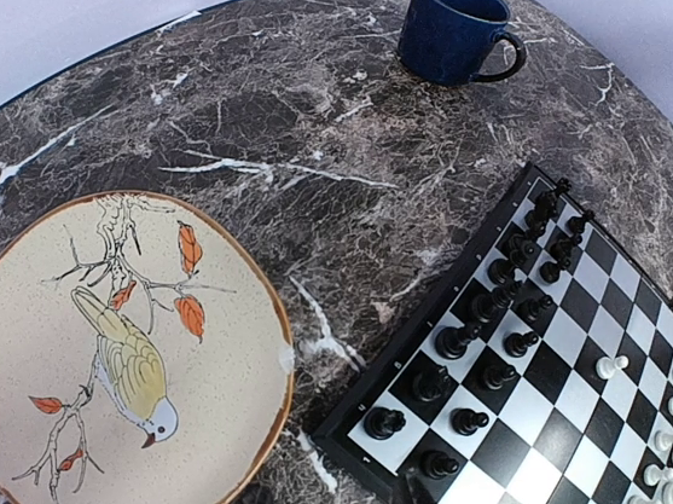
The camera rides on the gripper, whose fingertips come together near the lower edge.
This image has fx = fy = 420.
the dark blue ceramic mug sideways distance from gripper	right: 10.3 centimetres
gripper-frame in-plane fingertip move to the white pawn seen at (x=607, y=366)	right: 19.4 centimetres, then down: 6.6 centimetres
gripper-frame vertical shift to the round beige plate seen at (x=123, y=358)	down: 3.8 centimetres
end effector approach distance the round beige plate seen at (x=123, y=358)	11.0 centimetres
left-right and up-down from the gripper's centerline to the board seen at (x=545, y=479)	right: 13.2 centimetres, then down: 10.9 centimetres
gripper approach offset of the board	7.9 centimetres
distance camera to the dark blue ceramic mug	28.7 centimetres
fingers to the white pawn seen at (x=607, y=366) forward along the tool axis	13.1 centimetres
